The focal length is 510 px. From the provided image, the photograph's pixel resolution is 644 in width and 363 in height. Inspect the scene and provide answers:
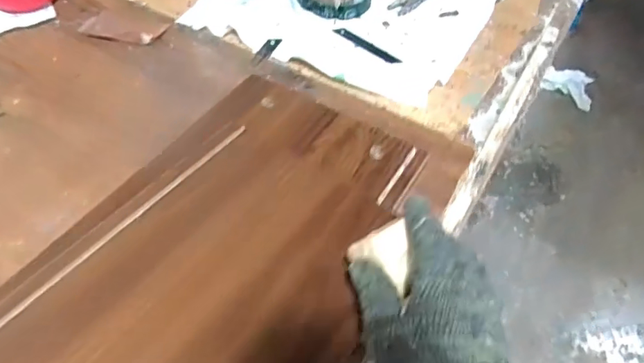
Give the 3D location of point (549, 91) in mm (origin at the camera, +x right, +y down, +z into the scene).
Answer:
(900, -355, 2011)

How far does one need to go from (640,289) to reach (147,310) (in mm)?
1529

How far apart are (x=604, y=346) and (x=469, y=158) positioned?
43.26 inches

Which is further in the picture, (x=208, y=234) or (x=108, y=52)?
(x=108, y=52)

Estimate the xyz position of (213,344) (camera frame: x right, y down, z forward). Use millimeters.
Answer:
(-73, 110, 344)

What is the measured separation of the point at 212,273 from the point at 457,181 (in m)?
0.247

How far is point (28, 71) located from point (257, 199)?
0.325 metres

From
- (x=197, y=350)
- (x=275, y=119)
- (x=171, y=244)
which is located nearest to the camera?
(x=197, y=350)

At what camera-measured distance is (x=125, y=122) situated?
20.16 inches

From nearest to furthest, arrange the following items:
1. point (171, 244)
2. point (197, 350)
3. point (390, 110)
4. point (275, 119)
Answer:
point (197, 350) → point (171, 244) → point (275, 119) → point (390, 110)

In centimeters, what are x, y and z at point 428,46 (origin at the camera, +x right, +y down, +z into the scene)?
(13.5, -16.9, 63.9)

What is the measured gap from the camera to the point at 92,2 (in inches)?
25.45

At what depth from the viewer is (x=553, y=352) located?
1.317m

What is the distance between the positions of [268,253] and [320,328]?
7.3 cm

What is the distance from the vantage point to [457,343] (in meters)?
0.293

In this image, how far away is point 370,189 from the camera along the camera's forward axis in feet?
1.498

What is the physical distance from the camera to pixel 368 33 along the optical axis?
2.114 feet

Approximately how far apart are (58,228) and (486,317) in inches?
13.63

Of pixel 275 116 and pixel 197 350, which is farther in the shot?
pixel 275 116

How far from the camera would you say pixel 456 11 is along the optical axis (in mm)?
695

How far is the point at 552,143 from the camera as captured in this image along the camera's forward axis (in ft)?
6.044

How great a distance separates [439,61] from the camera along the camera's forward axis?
621mm

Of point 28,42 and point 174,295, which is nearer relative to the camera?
point 174,295
